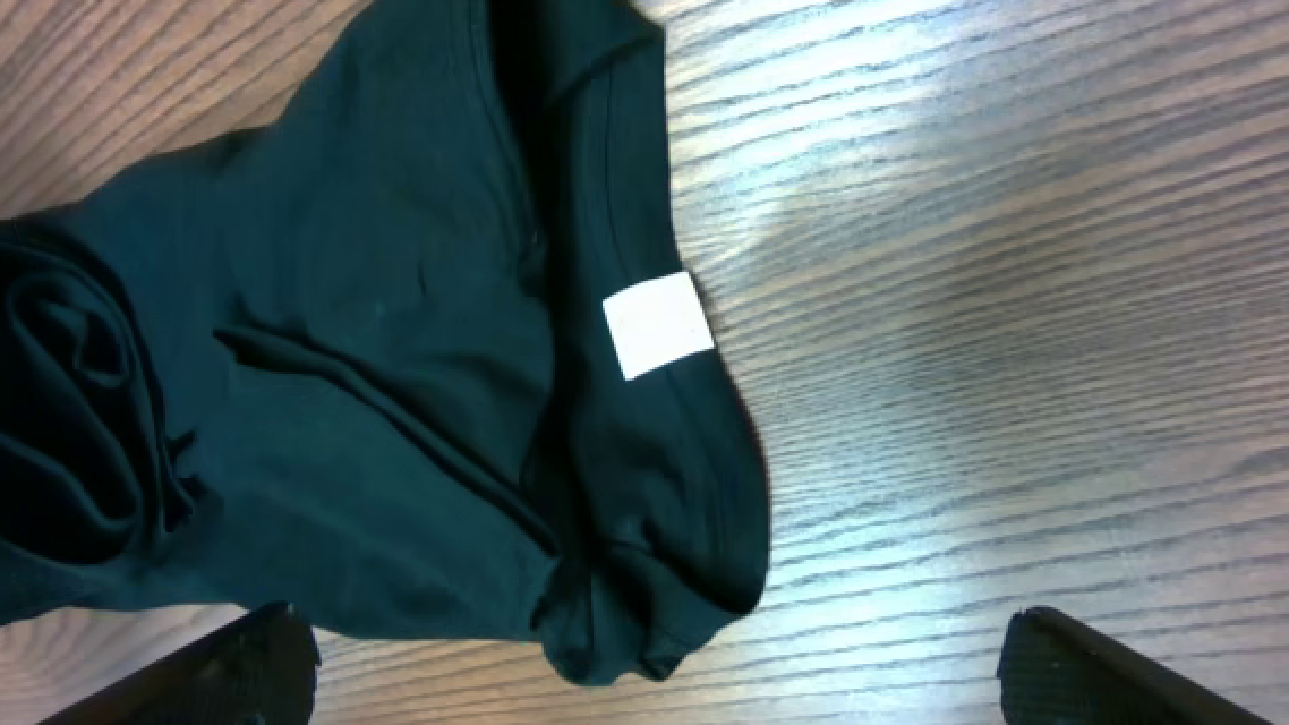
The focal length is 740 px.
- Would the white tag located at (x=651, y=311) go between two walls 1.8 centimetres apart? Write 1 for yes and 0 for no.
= 0
